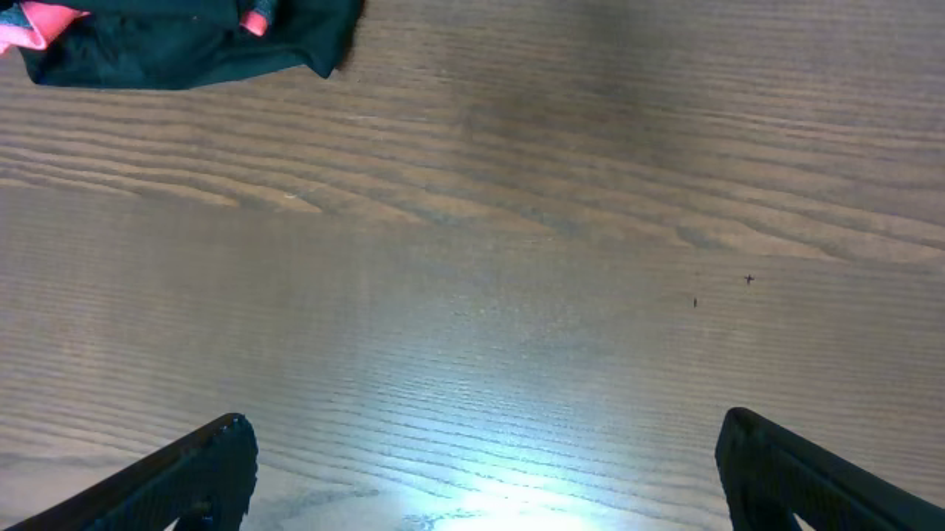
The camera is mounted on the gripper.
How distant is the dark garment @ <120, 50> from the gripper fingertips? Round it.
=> 14 in
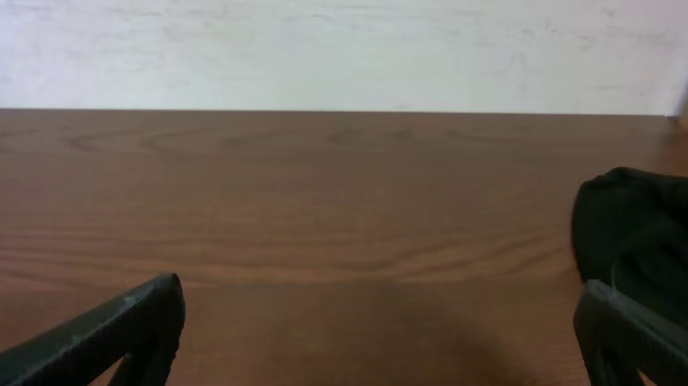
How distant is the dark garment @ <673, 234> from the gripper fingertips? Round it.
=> 13 in
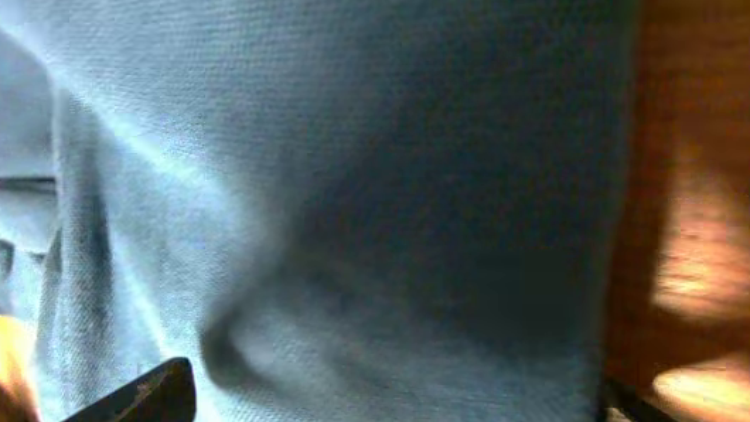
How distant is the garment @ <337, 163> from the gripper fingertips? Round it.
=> 2 in
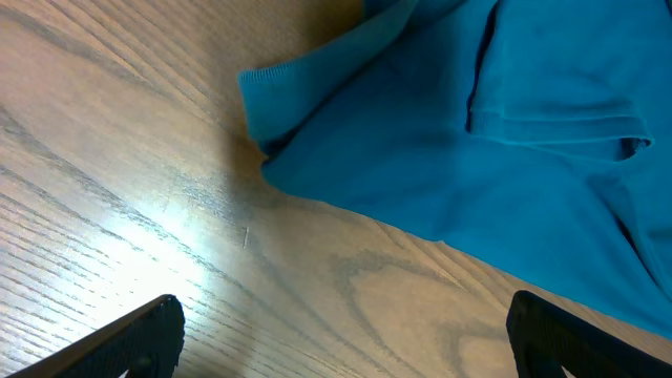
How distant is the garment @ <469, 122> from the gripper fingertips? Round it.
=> 8 in
